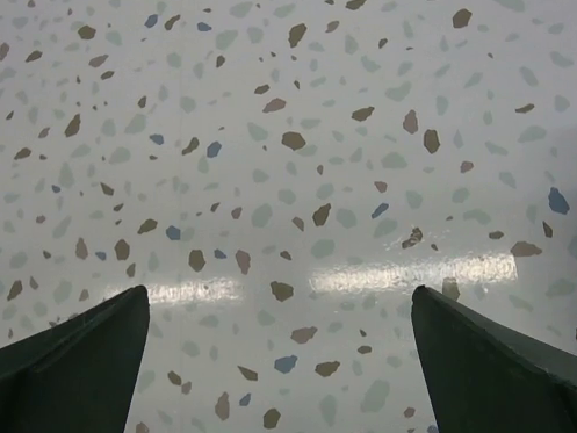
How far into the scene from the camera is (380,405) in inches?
12.80

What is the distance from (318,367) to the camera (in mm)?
340

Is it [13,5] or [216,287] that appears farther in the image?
[13,5]

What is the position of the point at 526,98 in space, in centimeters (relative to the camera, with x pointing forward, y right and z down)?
(36.5, 18.7, -9.3)

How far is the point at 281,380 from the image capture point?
1.124ft

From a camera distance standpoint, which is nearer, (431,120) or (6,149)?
(431,120)

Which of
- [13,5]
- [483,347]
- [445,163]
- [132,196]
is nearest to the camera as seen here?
[483,347]

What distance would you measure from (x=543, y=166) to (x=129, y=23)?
15.69 inches

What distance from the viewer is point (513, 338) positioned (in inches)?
3.89

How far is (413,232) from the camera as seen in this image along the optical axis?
354 mm

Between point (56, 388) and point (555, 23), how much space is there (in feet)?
1.420

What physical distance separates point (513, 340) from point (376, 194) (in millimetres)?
274

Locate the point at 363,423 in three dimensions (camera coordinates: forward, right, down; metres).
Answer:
(0.324, 0.055, 0.151)

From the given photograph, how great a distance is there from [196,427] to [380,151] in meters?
0.264

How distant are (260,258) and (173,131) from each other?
5.70 inches

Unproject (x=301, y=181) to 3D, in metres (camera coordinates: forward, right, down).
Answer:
(0.382, 0.010, -0.028)

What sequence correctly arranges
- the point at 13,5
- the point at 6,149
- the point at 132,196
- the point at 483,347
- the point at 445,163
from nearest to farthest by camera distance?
the point at 483,347 < the point at 445,163 < the point at 132,196 < the point at 6,149 < the point at 13,5

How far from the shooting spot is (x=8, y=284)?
0.409 metres

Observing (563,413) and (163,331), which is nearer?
(563,413)

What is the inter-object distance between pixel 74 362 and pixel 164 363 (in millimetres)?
288

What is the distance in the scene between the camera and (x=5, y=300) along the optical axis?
0.406 m

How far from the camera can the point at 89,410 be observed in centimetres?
10.1

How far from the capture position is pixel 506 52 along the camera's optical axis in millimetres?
378
